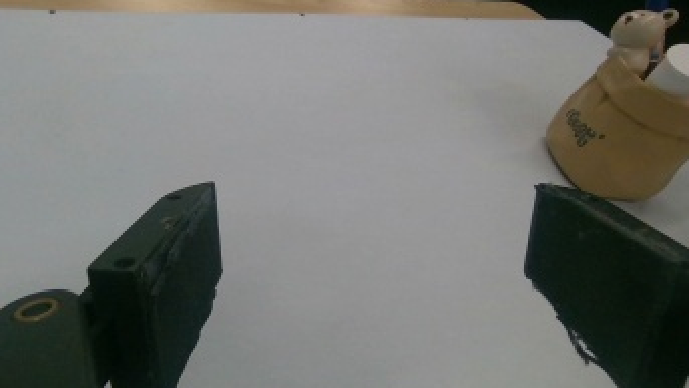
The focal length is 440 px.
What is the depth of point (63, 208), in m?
0.20
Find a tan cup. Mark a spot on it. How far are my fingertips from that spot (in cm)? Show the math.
Where the fingertips would meet: pixel (368, 210), depth ≈ 11.2 cm
Tan cup: pixel (625, 131), depth ≈ 26.0 cm
Ahead = object depth - fingertip depth = 26.0 - 11.2 = 14.8 cm
Right of the fingertips ≈ 16.8 cm
Down from the fingertips ≈ -4.5 cm
Straight-line distance = √(ahead² + right² + down²) = √(14.8² + 16.8² + (-4.5)²) = 22.8 cm
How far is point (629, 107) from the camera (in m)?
0.26
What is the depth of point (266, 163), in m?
0.25
